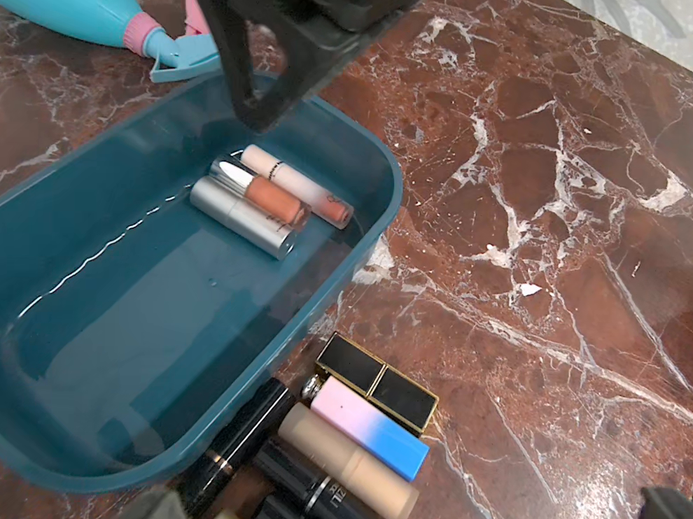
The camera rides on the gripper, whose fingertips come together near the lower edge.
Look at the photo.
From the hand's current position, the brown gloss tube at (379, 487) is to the left.
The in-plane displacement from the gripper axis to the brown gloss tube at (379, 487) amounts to 1.5 cm left and 13.5 cm down.
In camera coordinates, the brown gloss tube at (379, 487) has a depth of 25.3 cm.
